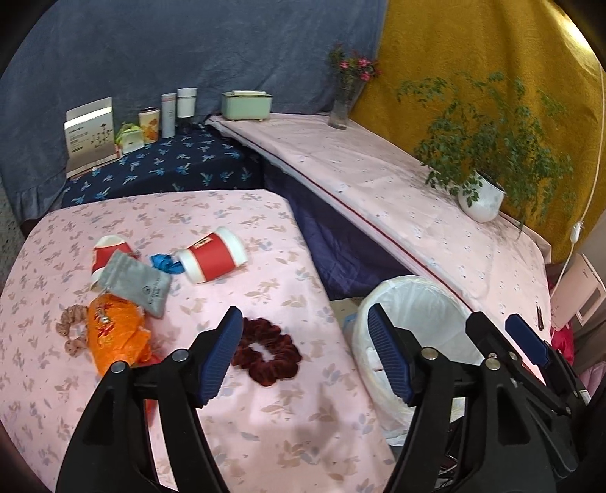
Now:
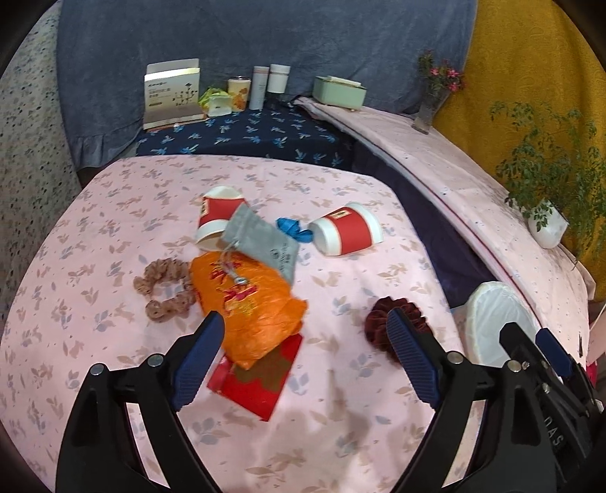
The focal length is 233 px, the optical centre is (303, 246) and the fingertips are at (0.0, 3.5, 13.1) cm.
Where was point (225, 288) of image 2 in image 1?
[99, 327]
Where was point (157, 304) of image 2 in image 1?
[69, 343]
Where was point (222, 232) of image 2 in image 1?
[99, 280]
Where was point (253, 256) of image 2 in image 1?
[123, 296]
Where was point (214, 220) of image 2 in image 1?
[99, 268]
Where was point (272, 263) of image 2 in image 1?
[139, 300]
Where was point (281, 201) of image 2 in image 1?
[163, 236]
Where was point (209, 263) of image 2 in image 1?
[95, 306]
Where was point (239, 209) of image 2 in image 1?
[113, 256]
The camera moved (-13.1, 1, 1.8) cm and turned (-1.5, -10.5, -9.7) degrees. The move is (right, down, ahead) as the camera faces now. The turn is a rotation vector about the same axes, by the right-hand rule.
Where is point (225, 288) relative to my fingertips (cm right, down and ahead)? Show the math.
Same point in image 1: (99, 327)
Lens distortion: too large to triangulate
Depth by eye ~ 18.9 cm
Right of the camera ~ -6.7 cm
Down from the camera ~ 3.6 cm
Offset = (right, down, depth) - fingertips = (-6.7, 3.6, 18.9) - (0.0, 3.5, 13.1) = (-6.7, 0.1, 5.8) cm
Between the fingers? no
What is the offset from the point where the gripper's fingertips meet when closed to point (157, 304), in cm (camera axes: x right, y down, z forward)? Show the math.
Same point in image 1: (69, 343)
Lens distortion: too large to triangulate
Depth by eye ~ 19.6 cm
Right of the camera ~ -14.8 cm
Down from the camera ~ 5.9 cm
Offset = (right, down, depth) - fingertips = (-14.8, 5.9, 19.6) - (0.0, 3.5, 13.1) = (-14.8, 2.4, 6.5) cm
Between the fingers? no
